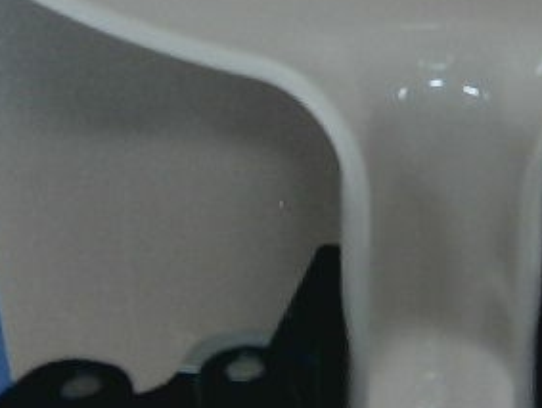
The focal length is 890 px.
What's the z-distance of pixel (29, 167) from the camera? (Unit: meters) 0.214
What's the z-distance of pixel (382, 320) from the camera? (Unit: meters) 0.134
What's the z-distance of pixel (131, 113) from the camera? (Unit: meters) 0.205
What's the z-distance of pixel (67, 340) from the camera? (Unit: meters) 0.227
